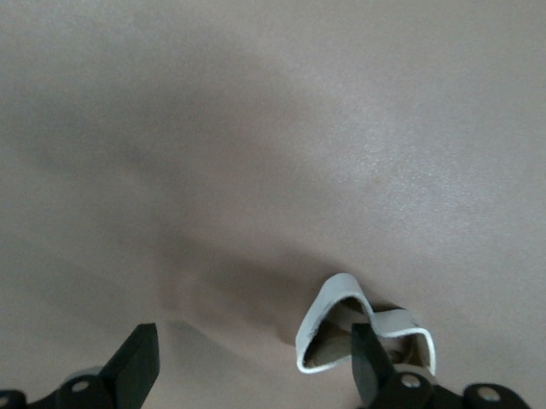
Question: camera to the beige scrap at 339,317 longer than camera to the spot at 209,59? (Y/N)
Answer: Y.

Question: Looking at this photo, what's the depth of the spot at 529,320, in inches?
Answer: About 6.2 in.

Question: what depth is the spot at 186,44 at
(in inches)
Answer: About 5.3 in.

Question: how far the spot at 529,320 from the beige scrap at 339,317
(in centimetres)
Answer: About 8.1 cm.

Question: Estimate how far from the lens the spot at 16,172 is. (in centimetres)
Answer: About 14.3 cm.

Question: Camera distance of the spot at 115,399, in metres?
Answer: About 0.116 m.

